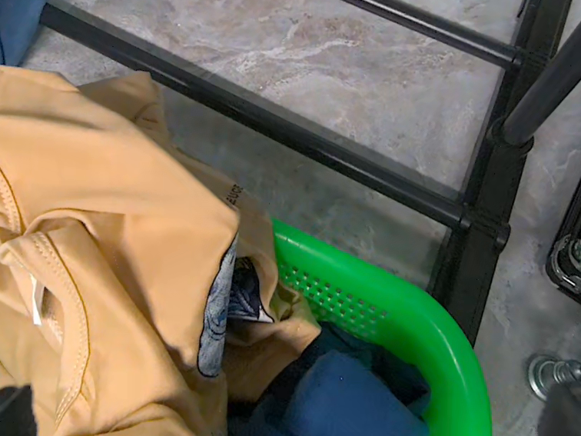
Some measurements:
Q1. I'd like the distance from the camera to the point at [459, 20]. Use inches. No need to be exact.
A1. 20 inches

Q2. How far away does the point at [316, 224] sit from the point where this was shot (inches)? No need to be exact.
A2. 17 inches

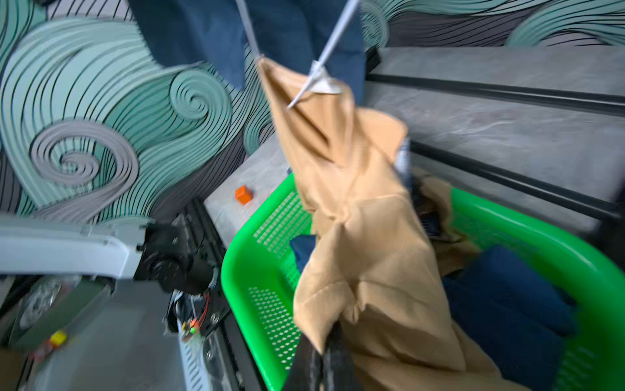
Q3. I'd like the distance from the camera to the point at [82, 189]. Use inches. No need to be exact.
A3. 21 inches

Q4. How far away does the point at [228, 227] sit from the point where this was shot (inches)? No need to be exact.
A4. 21 inches

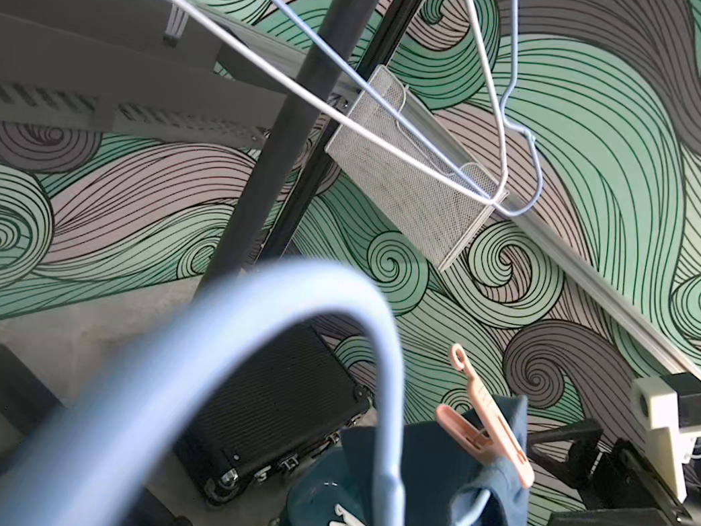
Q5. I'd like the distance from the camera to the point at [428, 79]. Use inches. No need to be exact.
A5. 31 inches

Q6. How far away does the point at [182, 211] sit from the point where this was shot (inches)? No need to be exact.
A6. 29 inches

